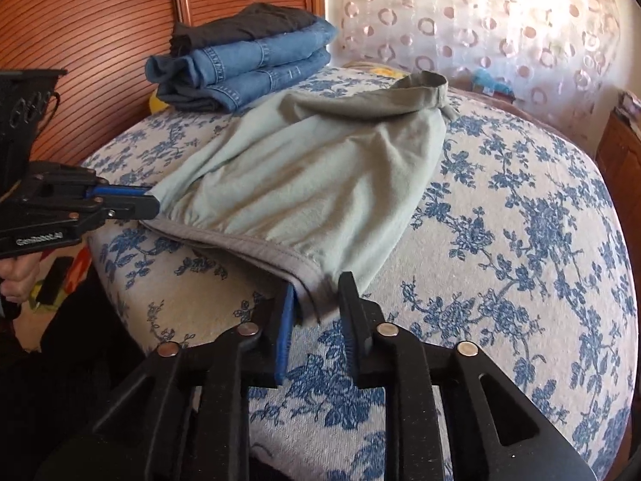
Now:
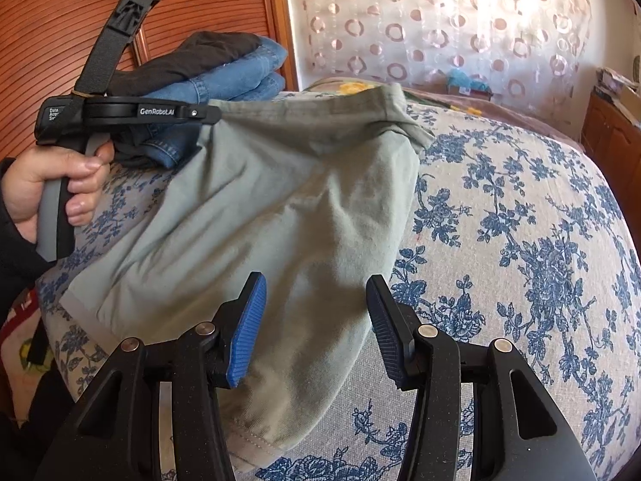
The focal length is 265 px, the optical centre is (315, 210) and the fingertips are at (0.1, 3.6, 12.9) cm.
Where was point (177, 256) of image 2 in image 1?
[252, 166]
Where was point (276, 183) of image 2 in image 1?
[335, 127]
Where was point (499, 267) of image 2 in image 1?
[504, 207]
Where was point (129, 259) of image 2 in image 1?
[204, 170]
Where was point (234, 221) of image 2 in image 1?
[302, 148]
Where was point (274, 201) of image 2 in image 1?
[334, 139]
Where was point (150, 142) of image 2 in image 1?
[215, 87]
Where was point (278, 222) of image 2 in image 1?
[341, 147]
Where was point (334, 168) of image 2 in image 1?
[382, 121]
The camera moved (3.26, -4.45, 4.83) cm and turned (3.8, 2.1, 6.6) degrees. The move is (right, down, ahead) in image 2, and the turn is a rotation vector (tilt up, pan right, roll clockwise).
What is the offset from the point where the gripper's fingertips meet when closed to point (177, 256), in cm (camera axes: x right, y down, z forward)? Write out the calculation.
In image 1: (252, 166)
Lens distortion: too large to triangulate
Estimated depth ≈ 15.7 cm
Right of the camera ≈ -9.1 cm
Down from the camera ≈ 3.0 cm
From the fingertips = (right, down, depth) - fingertips = (-9.1, 3.0, 15.7) - (0.1, 3.6, 12.9) = (-9.2, -0.6, 2.8) cm
Between the fingers? no
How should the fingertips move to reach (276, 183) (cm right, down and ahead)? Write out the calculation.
In image 1: (335, 127)
Lens distortion: small
With the camera's turn undone = (335, 127) rotated by (-3.8, -2.1, -6.6) degrees = (317, 145)
Shift in x = 317 - 276 = 41 px
Pixels from centre = 317 - 315 = 2 px
Depth = (focal length · move right - pixels from centre · move ahead) / shift = (265 · 3.26 - 2 · 4.83) / 41 = (863.9 - 9.66) / 41 = 854.24 / 41 = 20.8 cm
Right of the camera = (x - centre x) · depth / focal length = (276 - 315) · 20.8 / 265 = -3.1 cm
Down from the camera = (y - centre y) · depth / focal length = (183 - 210) · 20.8 / 265 = -2.1 cm
From the fingertips = (right, down, depth) - fingertips = (-3.1, -2.1, 20.8) - (0.1, 3.6, 12.9) = (-3.2, -5.7, 7.9) cm
Between the fingers? no
